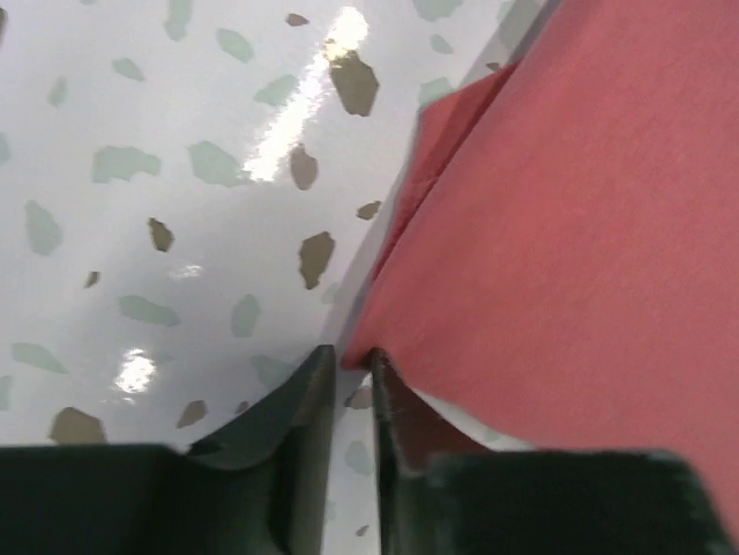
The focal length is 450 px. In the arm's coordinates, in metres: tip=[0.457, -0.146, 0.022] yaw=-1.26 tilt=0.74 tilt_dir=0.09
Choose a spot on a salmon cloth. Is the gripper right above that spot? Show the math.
Salmon cloth: pixel (555, 289)
Going straight down, the gripper lands at: (350, 352)
Error right in the picture: about 0.078 m
Error up in the picture: about 0.019 m
Picture right, in the arm's axes = (cos(yaw), sin(yaw)) = (cos(-1.26), sin(-1.26)) = (0.306, -0.952)
Picture up, in the arm's axes = (-sin(yaw), cos(yaw)) = (0.952, 0.306)
Move = error right * picture right + error up * picture up = 0.078 * (0.306, -0.952) + 0.019 * (0.952, 0.306) = (0.042, -0.068) m
Target = tip + move = (0.457, -0.146) + (0.042, -0.068) = (0.499, -0.214) m
Length of the move = sqrt(0.042^2 + (-0.068)^2) = 0.080 m
Lined up (within 0.02 m)? 0.080 >= 0.02, so no
